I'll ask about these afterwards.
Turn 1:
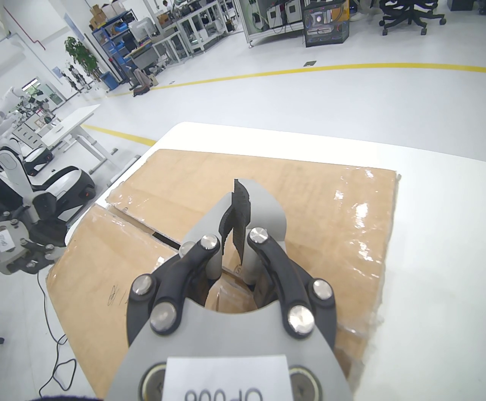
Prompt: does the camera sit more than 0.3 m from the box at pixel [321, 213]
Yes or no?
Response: No.

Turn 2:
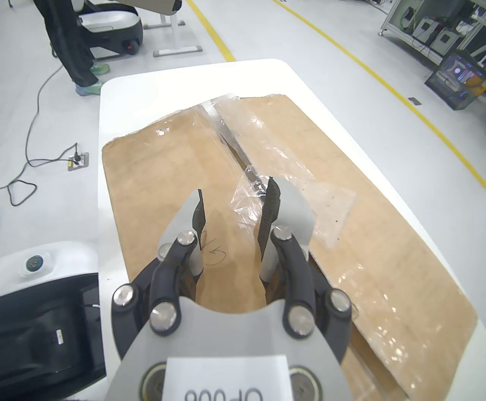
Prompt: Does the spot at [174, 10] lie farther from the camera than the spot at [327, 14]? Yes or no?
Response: No.

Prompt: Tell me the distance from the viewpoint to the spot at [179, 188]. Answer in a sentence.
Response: The camera is separated from the spot at [179, 188] by 0.16 m.

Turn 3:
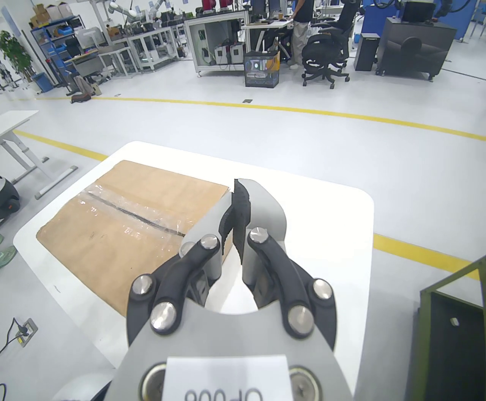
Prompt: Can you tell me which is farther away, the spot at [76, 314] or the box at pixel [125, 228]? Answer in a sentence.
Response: Of the spot at [76, 314] and the box at pixel [125, 228], the more distant from the viewpoint is the spot at [76, 314].

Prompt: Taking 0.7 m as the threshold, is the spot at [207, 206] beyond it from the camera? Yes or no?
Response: No.

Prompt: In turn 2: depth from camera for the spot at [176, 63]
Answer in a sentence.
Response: In camera coordinates, the spot at [176, 63] has a depth of 1.62 m.

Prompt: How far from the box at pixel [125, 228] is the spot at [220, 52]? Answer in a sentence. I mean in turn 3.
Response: Between the spot at [220, 52] and the box at pixel [125, 228], the distance is 3.70 m.

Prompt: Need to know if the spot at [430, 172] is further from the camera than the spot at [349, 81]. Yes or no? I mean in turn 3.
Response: No.

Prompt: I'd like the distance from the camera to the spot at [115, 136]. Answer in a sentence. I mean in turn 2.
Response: Along the camera's viewing axis, the spot at [115, 136] is 0.41 m out.

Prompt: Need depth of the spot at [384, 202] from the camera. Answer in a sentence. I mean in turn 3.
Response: The picture puts the spot at [384, 202] at a depth of 1.16 m.

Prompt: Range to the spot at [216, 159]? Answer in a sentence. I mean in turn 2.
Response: The range from the camera to the spot at [216, 159] is 0.18 m.

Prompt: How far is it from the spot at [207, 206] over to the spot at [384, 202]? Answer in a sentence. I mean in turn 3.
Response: The distance separating the spot at [207, 206] and the spot at [384, 202] is roughly 1.34 m.

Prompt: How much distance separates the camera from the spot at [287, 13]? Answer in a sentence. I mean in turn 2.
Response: The distance from the camera to the spot at [287, 13] is 2.46 m.

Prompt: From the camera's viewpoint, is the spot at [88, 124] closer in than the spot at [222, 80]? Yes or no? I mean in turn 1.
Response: No.

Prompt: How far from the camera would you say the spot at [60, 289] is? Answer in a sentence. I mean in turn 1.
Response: The range from the camera to the spot at [60, 289] is 0.19 m.

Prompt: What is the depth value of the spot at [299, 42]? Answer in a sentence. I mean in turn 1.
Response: The distance between the lens and the spot at [299, 42] is 2.45 m.

